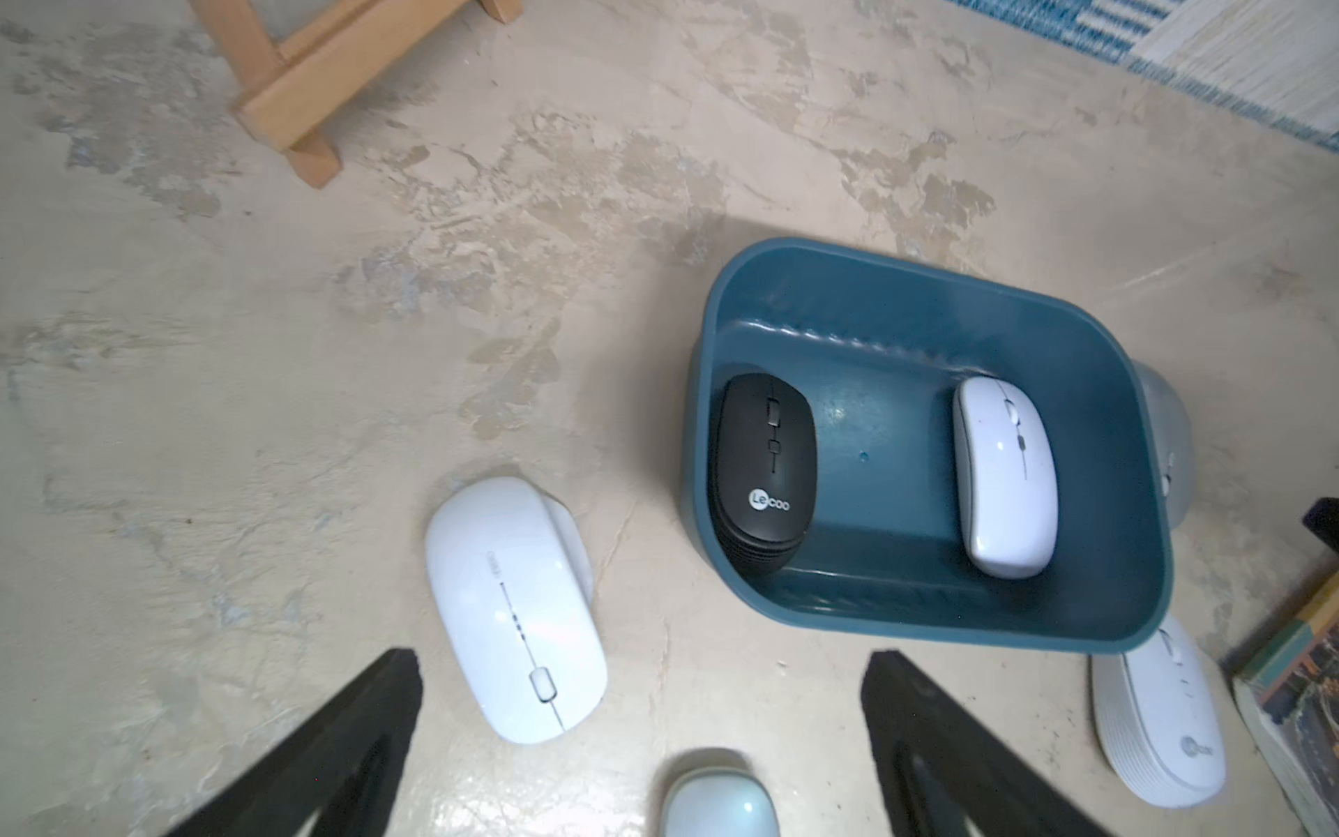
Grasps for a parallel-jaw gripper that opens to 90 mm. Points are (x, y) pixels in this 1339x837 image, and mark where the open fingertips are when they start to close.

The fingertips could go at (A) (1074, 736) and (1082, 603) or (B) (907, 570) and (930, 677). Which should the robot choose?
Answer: B

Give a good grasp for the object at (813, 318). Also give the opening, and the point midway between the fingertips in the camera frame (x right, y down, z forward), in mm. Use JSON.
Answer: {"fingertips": [[929, 689], [941, 552]], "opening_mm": 62, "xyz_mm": [144, 99, 232]}

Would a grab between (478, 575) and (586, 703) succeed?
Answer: No

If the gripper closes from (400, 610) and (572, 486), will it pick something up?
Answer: Yes

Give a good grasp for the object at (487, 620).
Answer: [[429, 651], [595, 559]]

